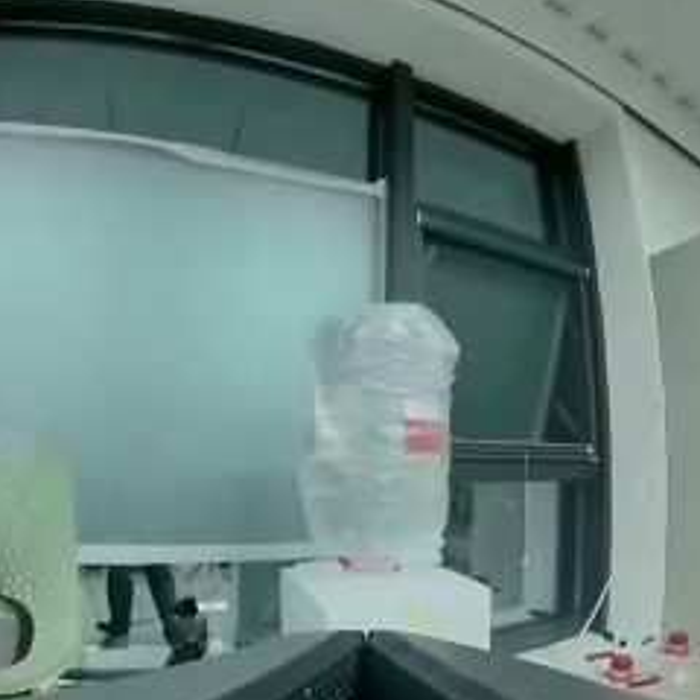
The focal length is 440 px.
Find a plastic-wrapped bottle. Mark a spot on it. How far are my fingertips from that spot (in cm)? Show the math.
Where the fingertips would meet: at (337, 615), depth: about 10.7 cm
Plastic-wrapped bottle: at (377, 465), depth: about 69.7 cm
Ahead = object depth - fingertip depth = 69.7 - 10.7 = 59.0 cm
Right of the fingertips: about 2.9 cm
Down from the fingertips: about 3.7 cm
Straight-line distance = sqrt(ahead^2 + right^2 + down^2) = sqrt(59.0^2 + 2.9^2 + 3.7^2) = 59.2 cm
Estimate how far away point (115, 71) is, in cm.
122.9
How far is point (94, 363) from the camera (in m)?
1.112
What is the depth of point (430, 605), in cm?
66.3
